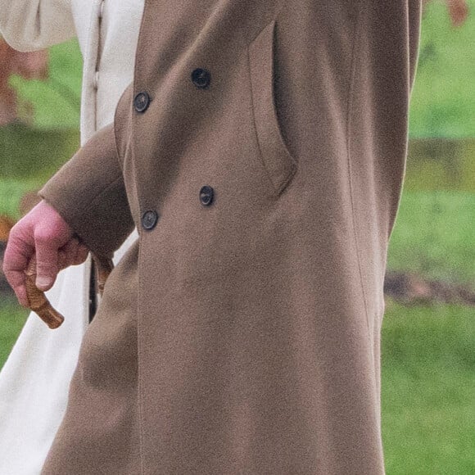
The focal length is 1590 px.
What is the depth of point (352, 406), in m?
1.989
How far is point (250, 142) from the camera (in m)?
2.015
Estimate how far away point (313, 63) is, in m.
2.015
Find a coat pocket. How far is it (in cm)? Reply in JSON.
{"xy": [268, 110], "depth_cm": 200.6}
